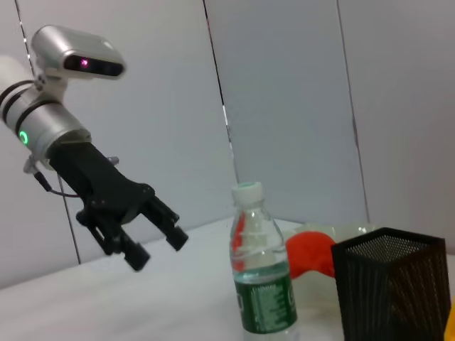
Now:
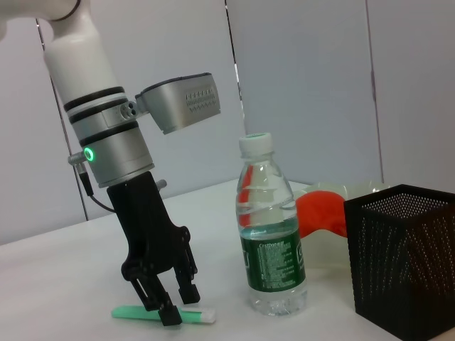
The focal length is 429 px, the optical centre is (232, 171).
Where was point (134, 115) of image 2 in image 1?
moved
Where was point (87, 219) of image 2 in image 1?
[79, 262]
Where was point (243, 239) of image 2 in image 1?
[237, 282]
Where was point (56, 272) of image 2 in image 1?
[51, 318]
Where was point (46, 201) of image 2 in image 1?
[40, 246]
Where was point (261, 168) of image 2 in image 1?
[252, 215]
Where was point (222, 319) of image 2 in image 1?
out of view
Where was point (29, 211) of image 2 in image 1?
[22, 256]
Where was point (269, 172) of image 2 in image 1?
[261, 218]
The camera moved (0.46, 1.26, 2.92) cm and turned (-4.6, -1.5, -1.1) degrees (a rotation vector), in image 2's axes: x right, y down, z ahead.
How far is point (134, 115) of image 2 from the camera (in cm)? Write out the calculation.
Same point in image 1: it moved, so can't triangulate
Depth by eye ≈ 40.2 cm
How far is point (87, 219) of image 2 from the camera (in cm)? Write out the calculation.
Same point in image 1: (79, 262)
Lens distortion: small
With the camera's turn undone = (79, 262) rotated by (4.6, 1.5, 1.1) degrees = (92, 223)
Parallax in x = 92 - 87 = 5 px, too small to triangulate
Depth by eye ≈ 92.3 cm
